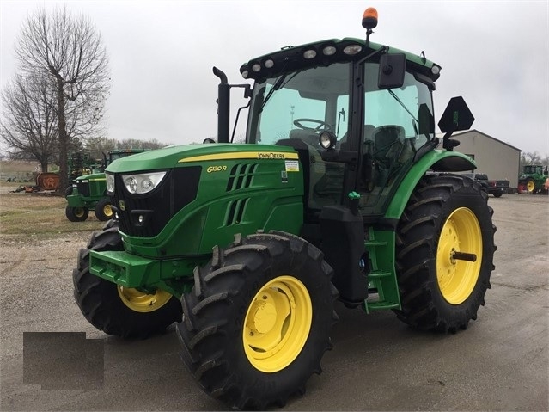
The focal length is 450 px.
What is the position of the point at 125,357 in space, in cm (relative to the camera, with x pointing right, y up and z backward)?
(-119, -121, -362)

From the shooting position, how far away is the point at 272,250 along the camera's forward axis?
282cm

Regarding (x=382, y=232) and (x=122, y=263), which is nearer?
(x=122, y=263)

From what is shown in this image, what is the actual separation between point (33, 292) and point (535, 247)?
9075mm

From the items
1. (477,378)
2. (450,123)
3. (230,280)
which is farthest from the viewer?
(450,123)

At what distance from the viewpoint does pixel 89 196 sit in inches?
527

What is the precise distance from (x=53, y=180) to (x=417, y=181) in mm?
27478

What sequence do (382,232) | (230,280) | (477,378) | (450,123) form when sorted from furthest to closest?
(450,123) > (382,232) > (477,378) > (230,280)

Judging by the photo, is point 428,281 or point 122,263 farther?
point 428,281

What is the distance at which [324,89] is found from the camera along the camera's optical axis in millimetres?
3879

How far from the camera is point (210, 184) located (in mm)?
3135

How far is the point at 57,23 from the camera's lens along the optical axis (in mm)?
27047

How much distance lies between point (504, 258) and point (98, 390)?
23.6 feet

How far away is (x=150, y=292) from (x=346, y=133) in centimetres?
211

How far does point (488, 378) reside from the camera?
129 inches

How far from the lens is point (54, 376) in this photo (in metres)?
3.25

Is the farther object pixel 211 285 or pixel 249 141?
pixel 249 141

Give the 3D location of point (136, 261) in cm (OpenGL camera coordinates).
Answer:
(-96, -38, -315)

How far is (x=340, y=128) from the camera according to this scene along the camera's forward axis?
3814 mm

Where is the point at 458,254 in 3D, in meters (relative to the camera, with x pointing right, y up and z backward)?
(1.75, -0.46, -4.32)

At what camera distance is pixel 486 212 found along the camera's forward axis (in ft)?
14.9

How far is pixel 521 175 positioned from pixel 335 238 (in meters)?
40.1

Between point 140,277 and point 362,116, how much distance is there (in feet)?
7.02
